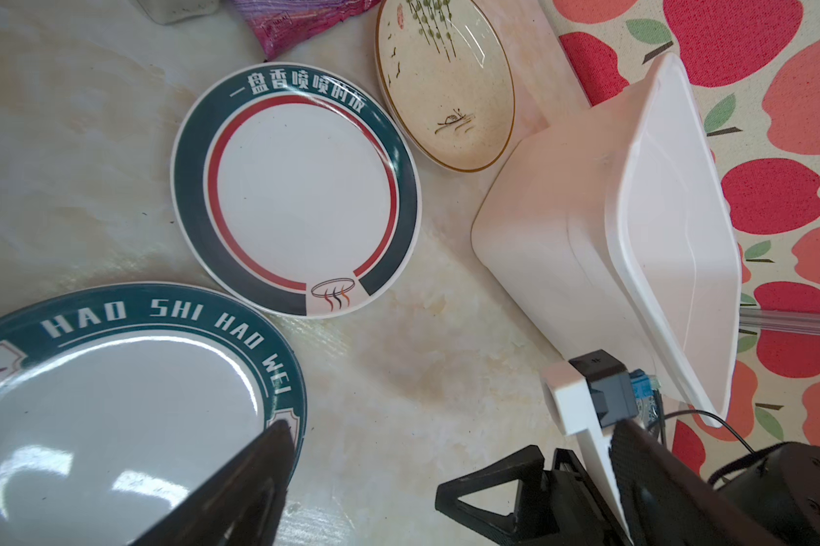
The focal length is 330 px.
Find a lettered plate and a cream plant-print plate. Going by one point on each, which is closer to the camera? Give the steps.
Lettered plate: at (296, 194), depth ~ 25.2 cm
Cream plant-print plate: at (446, 78), depth ~ 35.0 cm
Compare the depths: 25.2 < 35.0
Closer to the camera: lettered plate
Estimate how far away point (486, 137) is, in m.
0.376
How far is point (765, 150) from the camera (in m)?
0.545
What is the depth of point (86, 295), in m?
0.174
